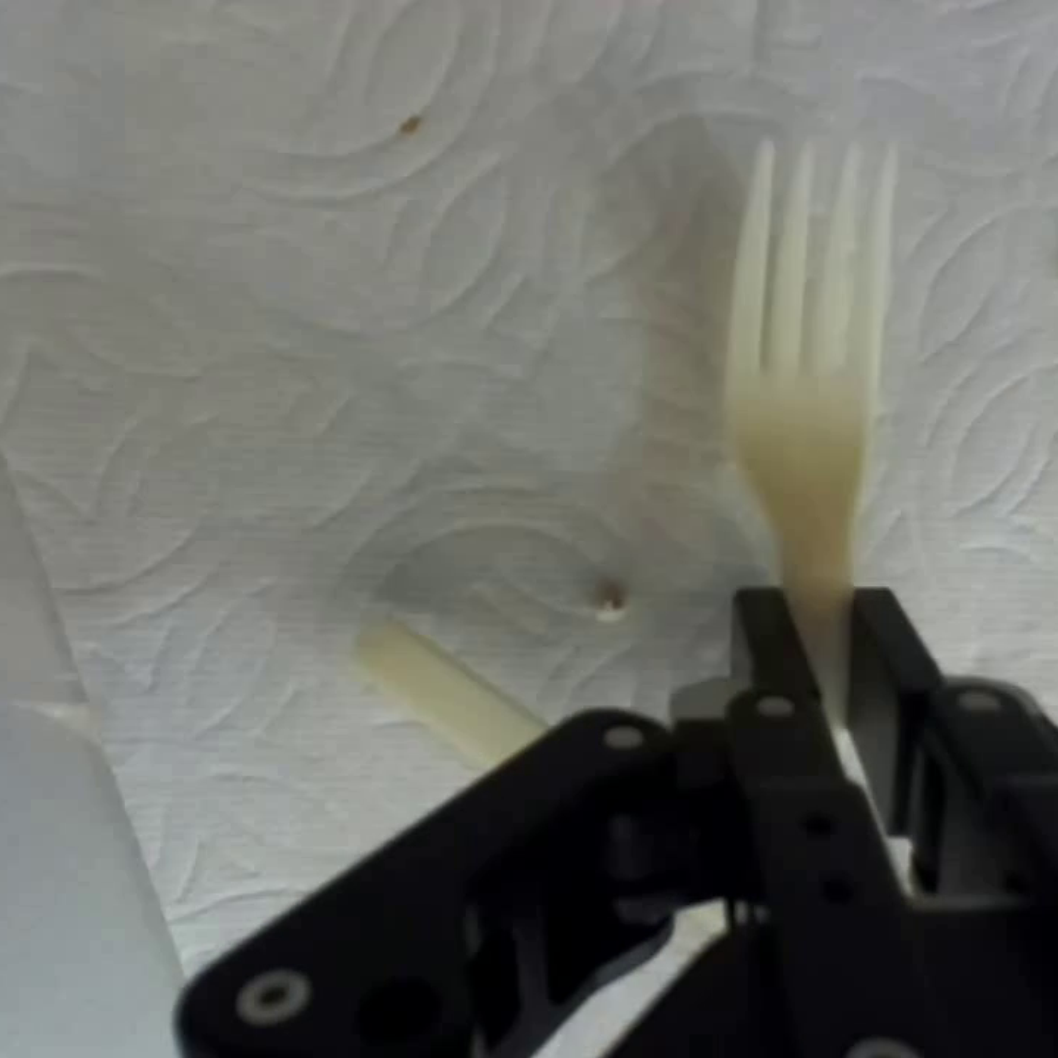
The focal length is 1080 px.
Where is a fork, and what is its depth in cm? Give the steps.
Location: (804, 325)
Endpoints: (726, 420), (868, 435)
Size in the image = sqrt((868 - 726)**2 + (435 - 420)**2) = 143 px
True size ~ 2.3 cm
Distance = focal length * true size / size in the image = 1080 * 2.3 / 143 = 17.4 cm
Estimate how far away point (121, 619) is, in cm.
16.4
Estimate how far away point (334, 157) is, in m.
0.159
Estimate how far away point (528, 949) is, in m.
0.103
